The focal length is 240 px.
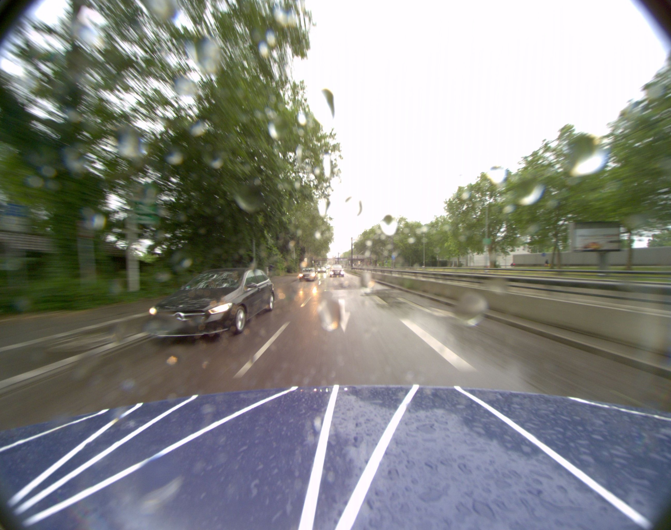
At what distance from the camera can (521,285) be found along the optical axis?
15.2 m

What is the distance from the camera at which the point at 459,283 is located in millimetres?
8254

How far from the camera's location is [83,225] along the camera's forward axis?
803 centimetres

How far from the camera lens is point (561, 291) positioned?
12.6 metres

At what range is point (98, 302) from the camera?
830 centimetres

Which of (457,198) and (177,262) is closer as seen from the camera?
(177,262)

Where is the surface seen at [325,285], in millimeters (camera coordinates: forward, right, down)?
(18930, -947, 1407)

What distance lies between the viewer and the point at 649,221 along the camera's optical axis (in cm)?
3127

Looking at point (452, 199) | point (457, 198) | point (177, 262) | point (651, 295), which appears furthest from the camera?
point (452, 199)

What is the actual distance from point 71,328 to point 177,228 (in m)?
10.0

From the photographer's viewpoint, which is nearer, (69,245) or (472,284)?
(472,284)

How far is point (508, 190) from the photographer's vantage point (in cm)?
2955

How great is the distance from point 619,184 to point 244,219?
27375mm

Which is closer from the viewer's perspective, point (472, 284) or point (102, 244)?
point (472, 284)

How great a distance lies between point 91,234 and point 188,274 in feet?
20.1

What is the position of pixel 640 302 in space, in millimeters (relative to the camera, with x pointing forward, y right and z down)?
(9443, 12165, 1416)

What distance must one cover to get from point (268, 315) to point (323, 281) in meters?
15.5

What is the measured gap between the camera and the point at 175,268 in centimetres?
1369

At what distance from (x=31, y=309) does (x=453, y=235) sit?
246 ft

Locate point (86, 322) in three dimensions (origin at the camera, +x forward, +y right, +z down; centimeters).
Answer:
(679, -720, 158)

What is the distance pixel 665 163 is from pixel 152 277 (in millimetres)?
31873

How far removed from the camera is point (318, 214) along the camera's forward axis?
162 ft

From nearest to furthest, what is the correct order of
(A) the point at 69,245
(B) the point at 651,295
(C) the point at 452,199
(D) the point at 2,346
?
1. (D) the point at 2,346
2. (A) the point at 69,245
3. (B) the point at 651,295
4. (C) the point at 452,199
